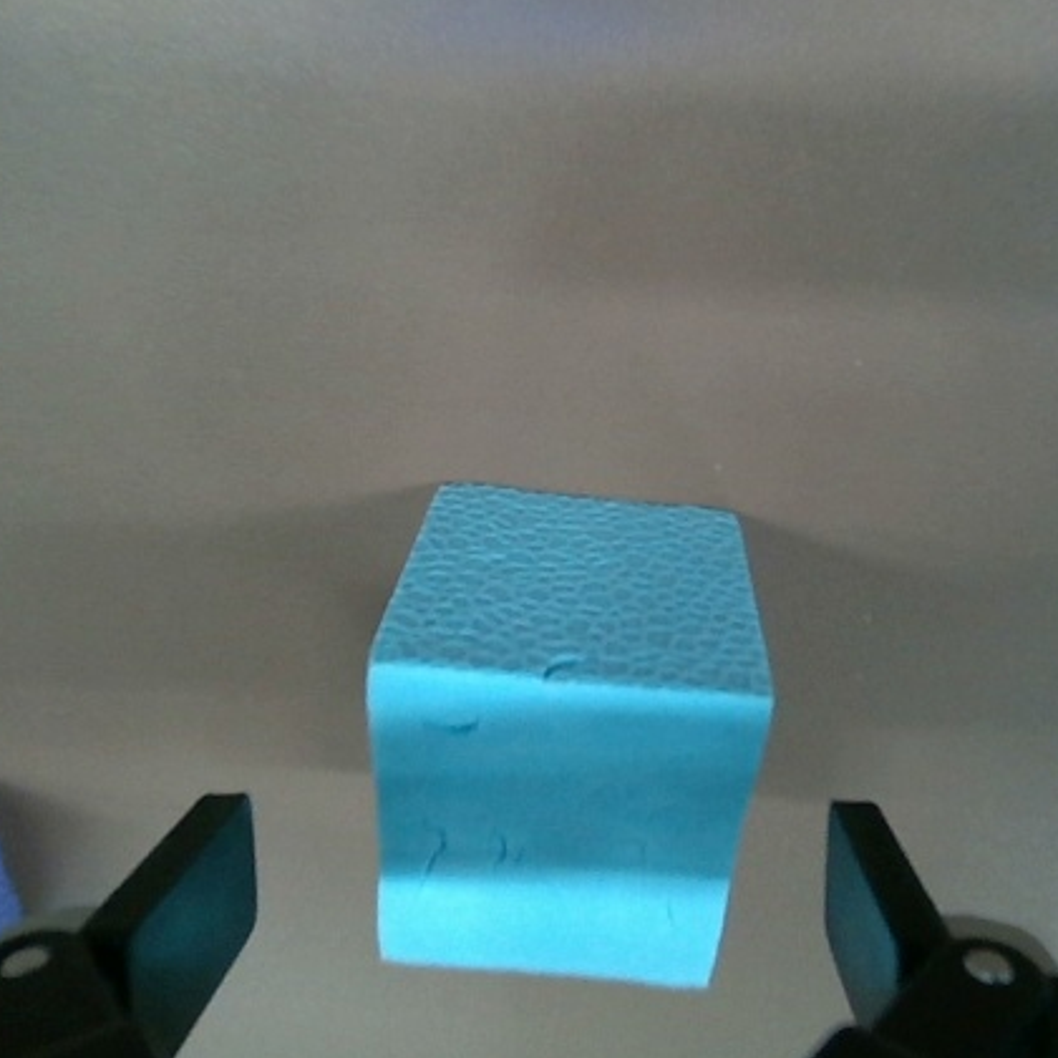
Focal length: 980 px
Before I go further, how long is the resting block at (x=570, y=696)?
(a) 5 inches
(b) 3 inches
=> b
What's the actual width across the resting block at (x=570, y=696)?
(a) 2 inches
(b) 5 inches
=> a
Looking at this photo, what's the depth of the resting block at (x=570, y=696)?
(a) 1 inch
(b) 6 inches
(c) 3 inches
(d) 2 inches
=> b
